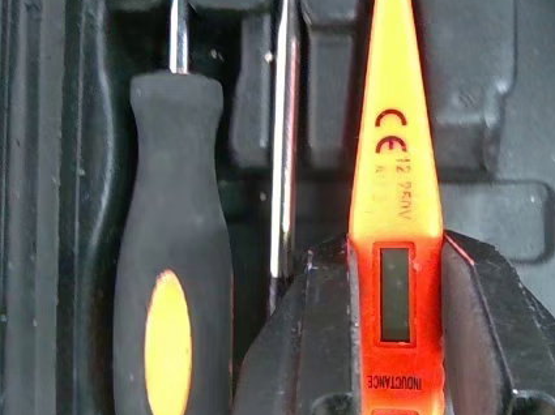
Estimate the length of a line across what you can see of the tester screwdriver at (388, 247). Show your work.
Physical span ≈ 1.7 cm
Opposite edges: (348, 248), (442, 247)
Span in the image = √((442 - 348)² + (248 - 247)²) = 94 px
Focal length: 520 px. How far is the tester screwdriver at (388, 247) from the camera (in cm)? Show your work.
Depth = focal length × physical span / span in the image = 520 × 1.7 / 94 = 9.4 cm
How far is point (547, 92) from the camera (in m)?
0.118
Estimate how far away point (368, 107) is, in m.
0.096
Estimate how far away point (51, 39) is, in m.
0.096
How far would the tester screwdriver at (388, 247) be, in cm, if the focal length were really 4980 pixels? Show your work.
Depth = focal length × physical span / span in the image = 4980 × 1.7 / 94 = 90.1 cm
